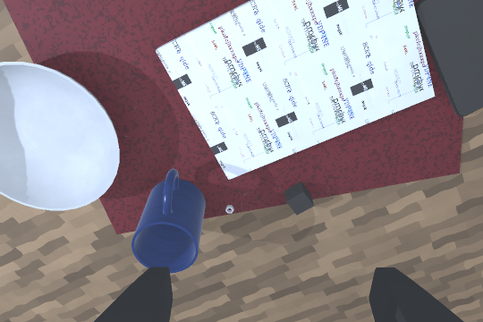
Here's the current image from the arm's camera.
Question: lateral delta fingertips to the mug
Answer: 10.8 cm left.

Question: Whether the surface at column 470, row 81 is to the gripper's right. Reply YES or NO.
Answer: YES.

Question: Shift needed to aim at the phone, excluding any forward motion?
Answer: 21.9 cm right; 2.6 cm up.

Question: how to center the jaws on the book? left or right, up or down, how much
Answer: 5.1 cm right; 0.5 cm up.

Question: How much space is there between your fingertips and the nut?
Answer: 37.1 cm.

